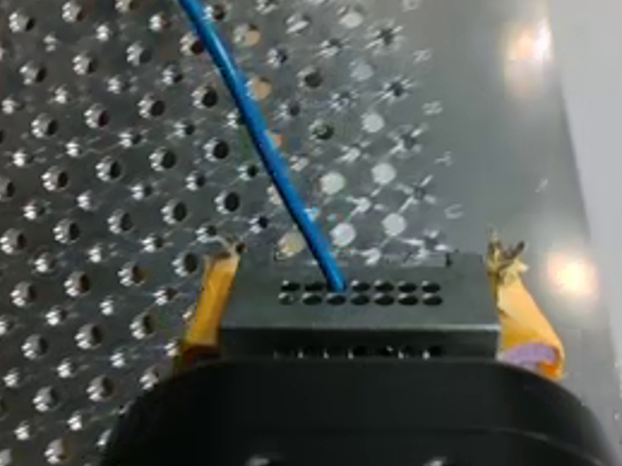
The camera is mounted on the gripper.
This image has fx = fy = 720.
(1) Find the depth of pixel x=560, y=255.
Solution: The depth of pixel x=560, y=255 is 281 millimetres.
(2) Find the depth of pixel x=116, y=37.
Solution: The depth of pixel x=116, y=37 is 283 millimetres.
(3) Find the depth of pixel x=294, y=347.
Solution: The depth of pixel x=294, y=347 is 106 millimetres.
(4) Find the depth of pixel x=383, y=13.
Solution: The depth of pixel x=383, y=13 is 283 millimetres.
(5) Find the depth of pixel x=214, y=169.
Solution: The depth of pixel x=214, y=169 is 282 millimetres.
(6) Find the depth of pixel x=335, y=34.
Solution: The depth of pixel x=335, y=34 is 282 millimetres.
